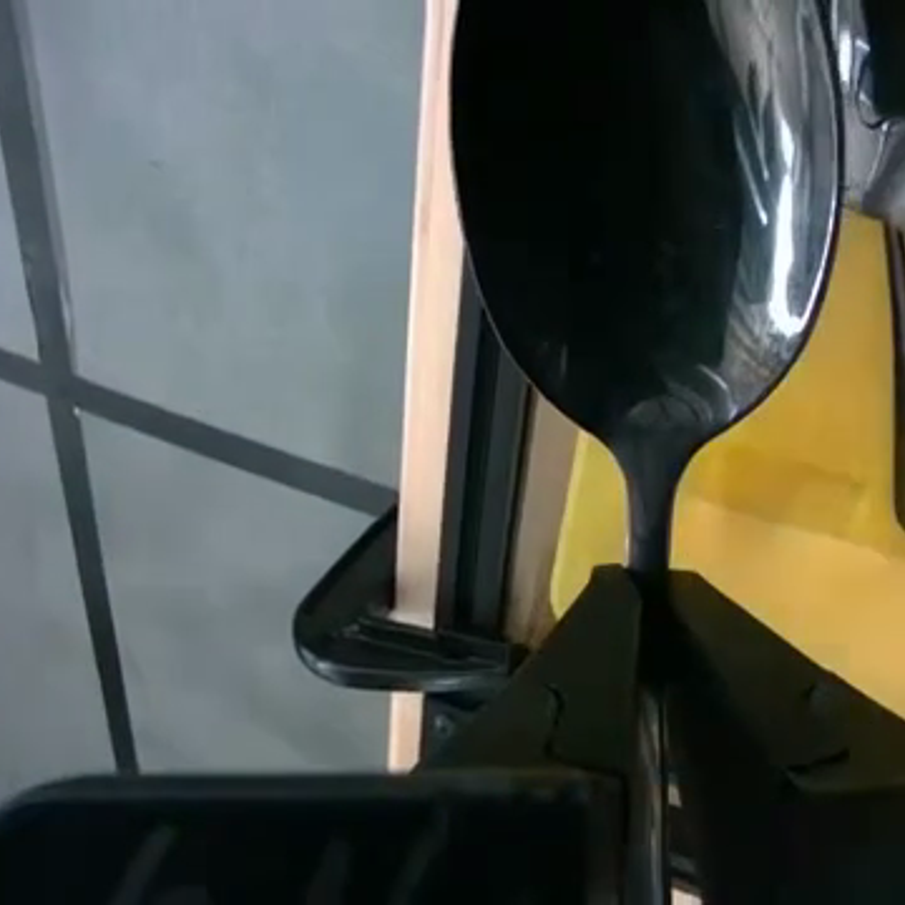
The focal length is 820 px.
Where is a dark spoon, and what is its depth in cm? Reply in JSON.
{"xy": [649, 134], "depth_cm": 8.8}
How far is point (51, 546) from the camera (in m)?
1.750
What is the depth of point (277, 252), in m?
1.216
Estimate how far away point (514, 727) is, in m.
0.064
